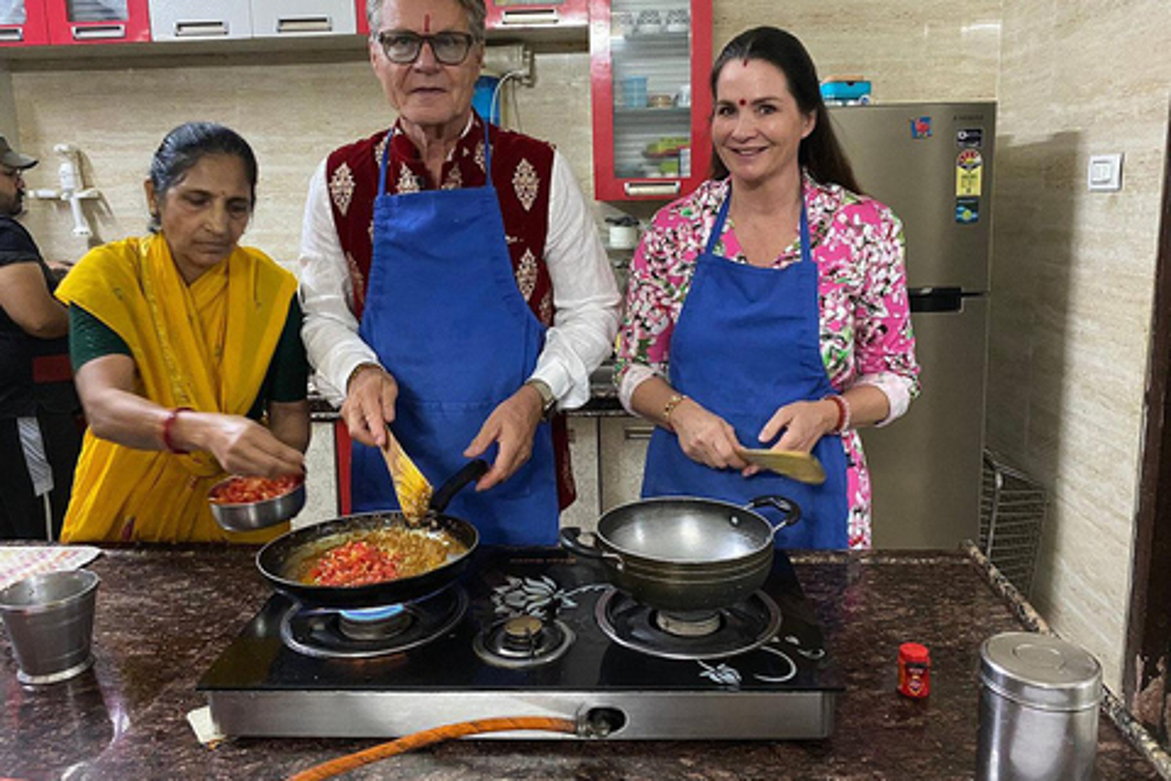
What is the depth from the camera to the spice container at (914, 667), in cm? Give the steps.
Edges: (914, 641), (914, 699)
Physical size across the line of sight: about 6.7 cm
Size in pixels = 699 - 641 = 58 px
Focal length: about 890 px
Depth = focal length * physical size / size in pixels = 890 * 6.7 / 58 = 102.8 cm
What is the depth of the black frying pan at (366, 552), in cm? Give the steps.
Edges: (257, 569), (478, 537)
Physical size across the line of sight: about 30.3 cm
Size in pixels = sqrt((478 - 257)^2 + (569 - 537)^2) = 223 px
Depth = focal length * physical size / size in pixels = 890 * 30.3 / 223 = 120.9 cm
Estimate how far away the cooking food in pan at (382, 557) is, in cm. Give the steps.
Edges: (298, 567), (463, 544)
Physical size across the line of sight: about 22.8 cm
Size in pixels = sqrt((463 - 298)^2 + (567 - 544)^2) = 167 px
Depth = focal length * physical size / size in pixels = 890 * 22.8 / 167 = 121.5 cm
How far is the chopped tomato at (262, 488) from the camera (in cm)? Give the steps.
Edges: (210, 490), (295, 490)
Physical size across the line of sight: about 14.1 cm
Size in pixels = 295 - 210 = 85 px
Depth = focal length * physical size / size in pixels = 890 * 14.1 / 85 = 147.6 cm
